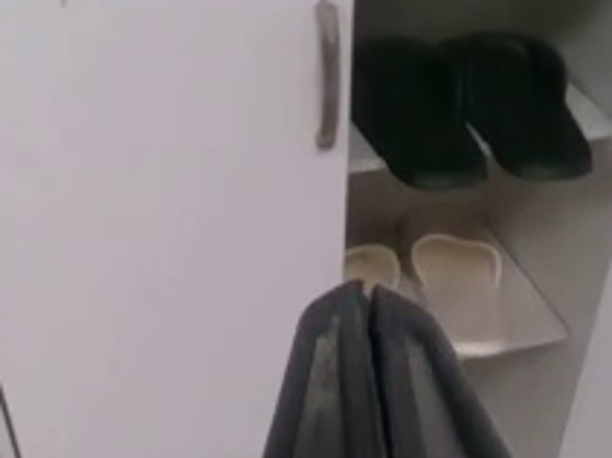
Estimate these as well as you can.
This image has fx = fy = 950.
(1) What's the distance from my viewpoint to the surface at (172, 302)?
Solution: 63.3 centimetres
(2) Quick one: depth of the surface at (233, 7)?
Solution: 54.0 centimetres
(3) Tell me if the surface at (24, 369) is beyond 100 centimetres from the camera. (Y/N)
Solution: N
(4) How much distance separates the camera from the surface at (340, 120)?
Solution: 59.5 centimetres
